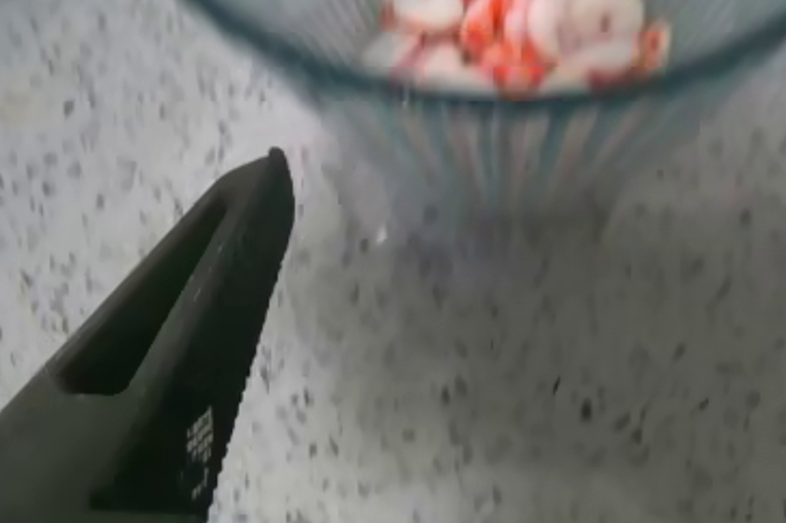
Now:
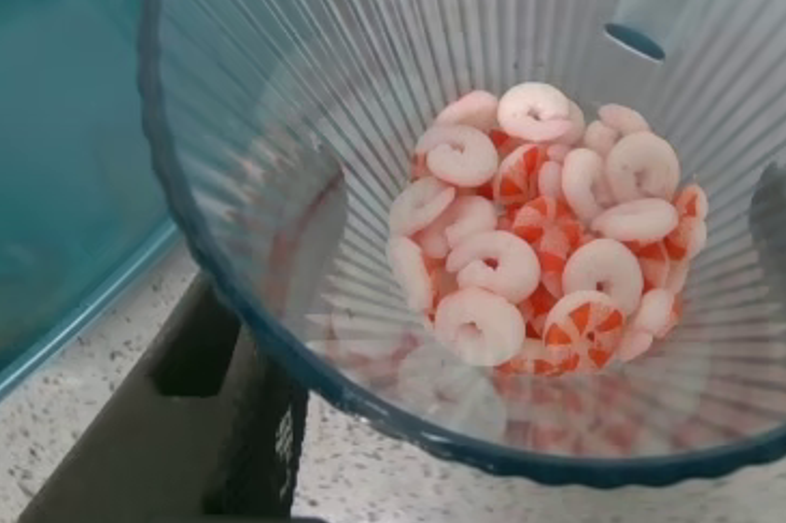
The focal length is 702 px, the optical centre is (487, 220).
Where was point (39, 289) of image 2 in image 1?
out of view
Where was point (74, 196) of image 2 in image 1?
out of view
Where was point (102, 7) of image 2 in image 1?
out of view
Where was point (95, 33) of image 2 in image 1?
out of view
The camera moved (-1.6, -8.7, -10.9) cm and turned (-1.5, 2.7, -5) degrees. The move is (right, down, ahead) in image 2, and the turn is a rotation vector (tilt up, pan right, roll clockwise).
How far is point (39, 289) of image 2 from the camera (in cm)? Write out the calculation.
Match in image 1: out of view, so can't triangulate
Depth by eye: about 26.9 cm
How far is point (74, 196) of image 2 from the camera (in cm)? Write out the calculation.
Match in image 1: out of view, so can't triangulate
Depth by eye: about 27.5 cm
